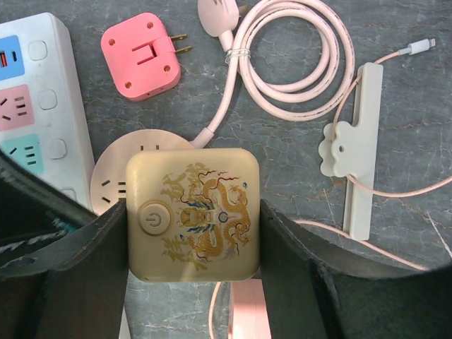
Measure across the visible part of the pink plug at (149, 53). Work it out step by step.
True span ~ 5.8 cm
Edges: (109, 71), (172, 44)
Apparent span = sqrt((172 - 109)**2 + (71 - 44)**2) = 69 px
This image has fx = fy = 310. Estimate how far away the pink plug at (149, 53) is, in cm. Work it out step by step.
Distance = focal length * true span / apparent span = 310 * 5.8 / 69 = 26.1 cm
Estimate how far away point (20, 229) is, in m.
0.137
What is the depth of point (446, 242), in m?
0.259
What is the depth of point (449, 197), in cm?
25.9
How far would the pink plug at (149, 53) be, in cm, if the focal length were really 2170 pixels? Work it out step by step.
Distance = focal length * true span / apparent span = 2170 * 5.8 / 69 = 182.4 cm
